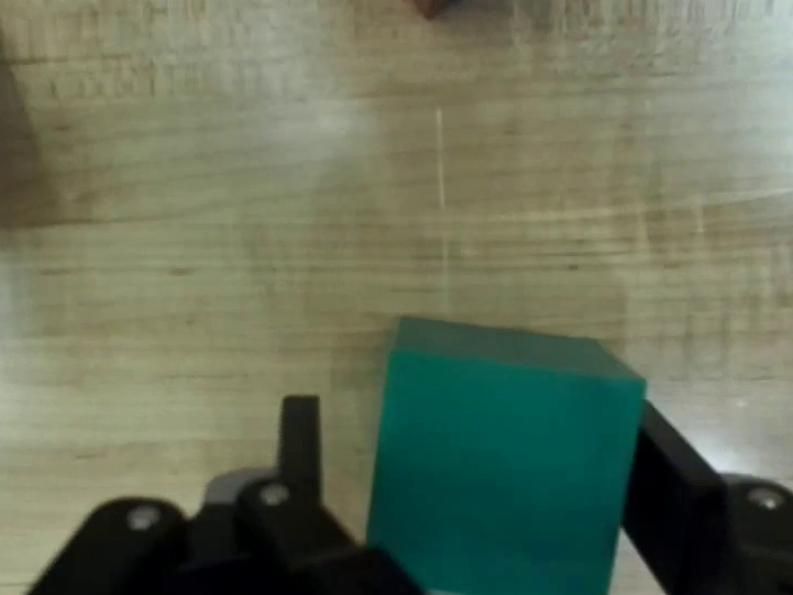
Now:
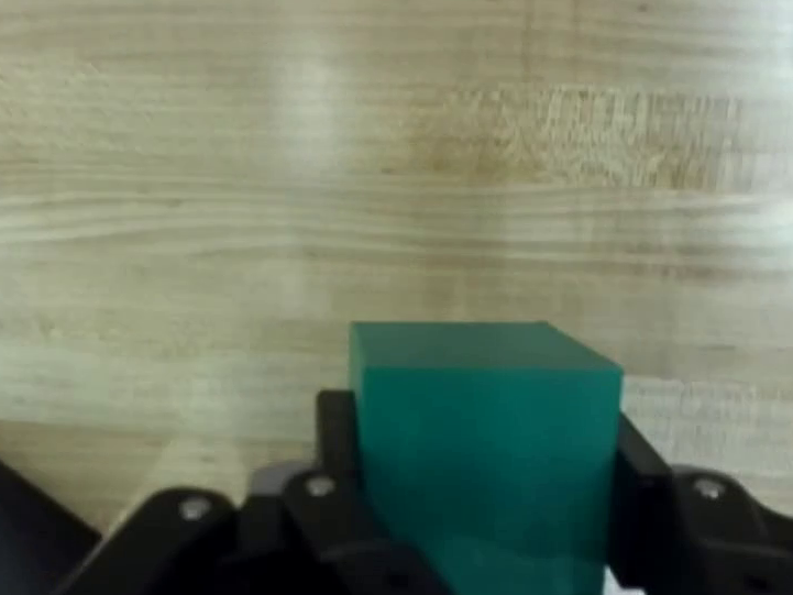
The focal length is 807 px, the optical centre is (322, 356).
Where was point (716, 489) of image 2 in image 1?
on the gripper
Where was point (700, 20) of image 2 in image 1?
out of view
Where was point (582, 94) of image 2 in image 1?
out of view
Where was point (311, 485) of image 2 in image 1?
on the gripper
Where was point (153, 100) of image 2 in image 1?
out of view
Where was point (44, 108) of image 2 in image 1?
out of view
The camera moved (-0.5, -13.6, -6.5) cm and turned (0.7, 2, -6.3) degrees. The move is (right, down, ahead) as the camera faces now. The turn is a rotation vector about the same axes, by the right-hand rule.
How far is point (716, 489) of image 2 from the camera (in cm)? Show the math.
Match in image 1: it moves with the camera, so can't triangulate
Depth by eye: about 12.4 cm
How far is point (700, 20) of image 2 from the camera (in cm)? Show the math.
Match in image 1: out of view, so can't triangulate
Depth by eye: about 21.2 cm
